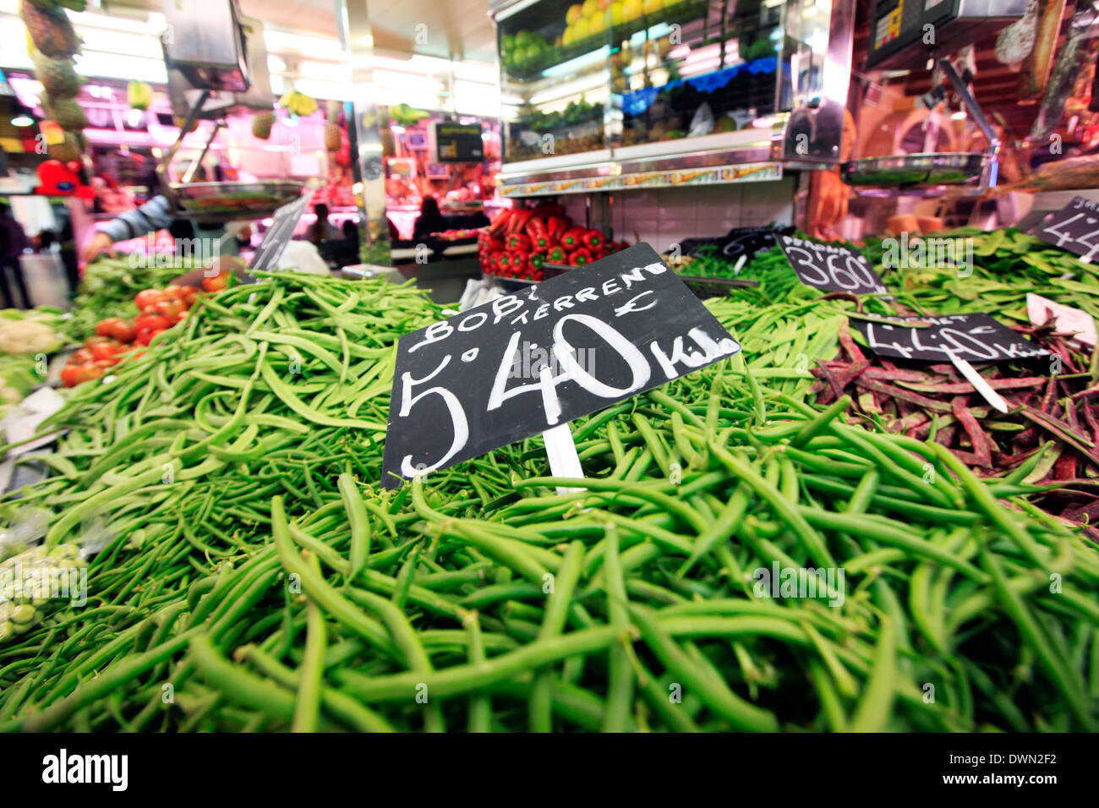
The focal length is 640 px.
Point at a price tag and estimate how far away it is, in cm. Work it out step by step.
Location: (543, 359)
Opposite edges: (388, 426), (695, 300)
Apparent span = √((695 − 388)² + (426 − 300)²) = 332 px
Real span ≈ 21.5 cm
Depth = focal length × real span ÷ apparent span = 640 × 21.5 ÷ 332 = 41.4 cm
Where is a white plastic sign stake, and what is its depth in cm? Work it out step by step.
Location: (563, 455)
Opposite edges: (556, 426), (571, 493)
Apparent span = √((571 − 556)² + (493 − 426)²) = 69 px
Real span ≈ 4.0 cm
Depth = focal length × real span ÷ apparent span = 640 × 4.0 ÷ 69 = 37.1 cm
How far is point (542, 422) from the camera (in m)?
0.377
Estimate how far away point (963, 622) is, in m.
0.283
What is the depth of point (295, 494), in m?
0.421
